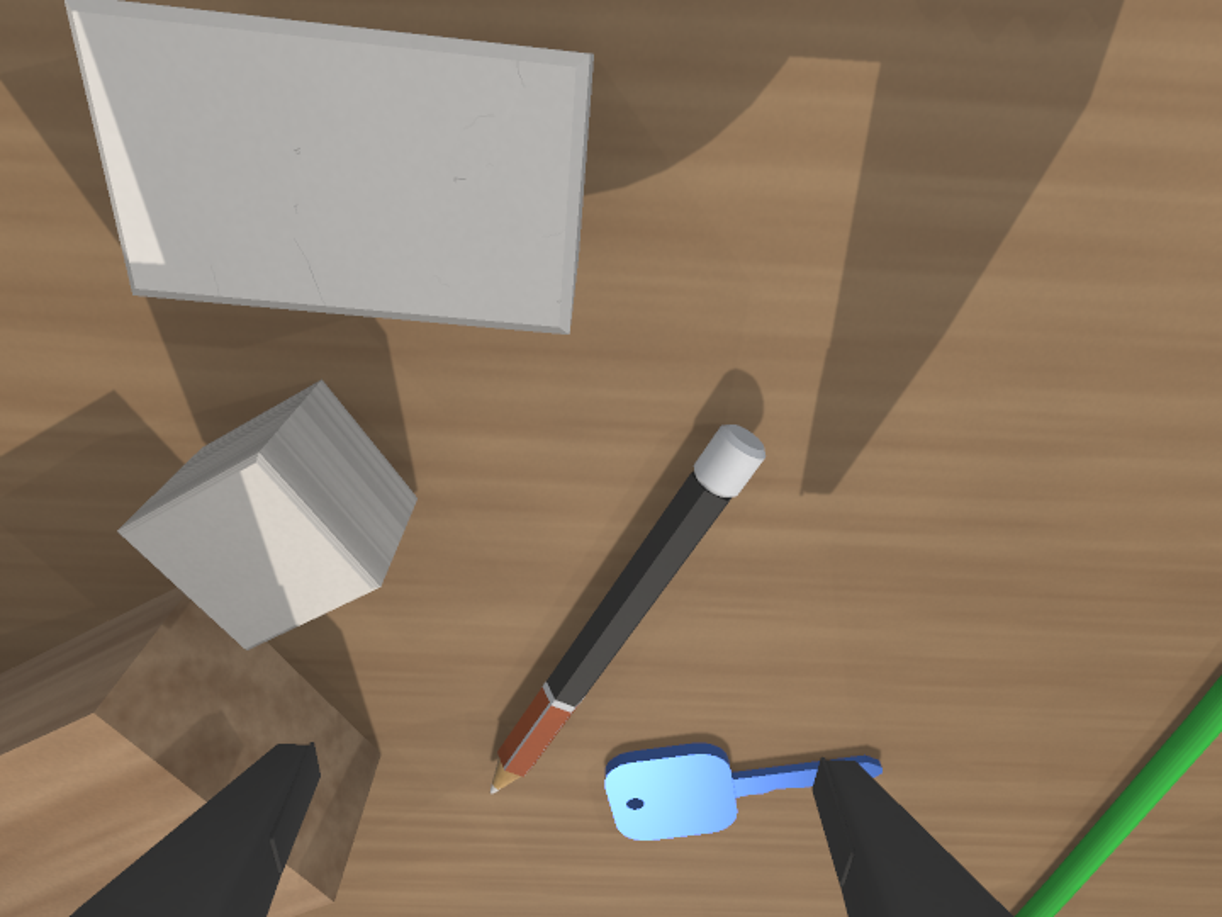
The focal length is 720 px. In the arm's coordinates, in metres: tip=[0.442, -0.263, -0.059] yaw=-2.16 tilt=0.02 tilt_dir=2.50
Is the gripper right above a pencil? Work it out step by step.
Pencil: pixel (632, 595)
Going straight down, the gripper lands at: (575, 648)
Offset right in the image ≈ 0.009 m
Offset up in the image ≈ 0.016 m
Image right, in the arm's axes = (cos(yaw), sin(yaw)) = (cos(-2.16), sin(-2.16)) = (-0.556, -0.831)
Image up, in the arm's axes = (-sin(yaw), cos(yaw)) = (0.831, -0.556)
Move = offset right × image right + offset up × image up = 0.009 × (-0.556, -0.831) + 0.016 × (0.831, -0.556) = (0.008, -0.016) m
Goal = tip + move = (0.442, -0.263) + (0.008, -0.016) = (0.450, -0.279) m
Length of the move = √(0.008² + (-0.016)²) = 0.018 m
Lined up (within 0.02 m)? 0.018 < 0.02, so yes
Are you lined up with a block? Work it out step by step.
Block: pixel (277, 518)
Going straight down, the gripper lands at: (575, 648)
Offset right in the image ≈ -0.040 m
Offset up in the image ≈ 0.040 m
Image right, in the arm's axes = (cos(yaw), sin(yaw)) = (cos(-2.16), sin(-2.16)) = (-0.556, -0.831)
Image up, in the arm's axes = (-sin(yaw), cos(yaw)) = (0.831, -0.556)
Move = offset right × image right + offset up × image up = -0.040 × (-0.556, -0.831) + 0.040 × (0.831, -0.556) = (0.055, 0.011) m
Goal = tip + move = (0.442, -0.263) + (0.055, 0.011) = (0.497, -0.252) m
Length of the move = √(0.055² + 0.011²) = 0.056 m
Lined up (within 0.02 m)? 0.056 ≥ 0.02, so no
